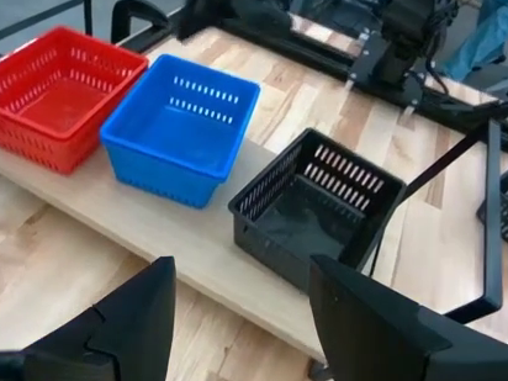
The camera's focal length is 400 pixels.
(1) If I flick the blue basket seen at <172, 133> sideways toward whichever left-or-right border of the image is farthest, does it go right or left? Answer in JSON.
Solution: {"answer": "right"}
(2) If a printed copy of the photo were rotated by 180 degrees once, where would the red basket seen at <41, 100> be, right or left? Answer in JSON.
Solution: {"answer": "right"}
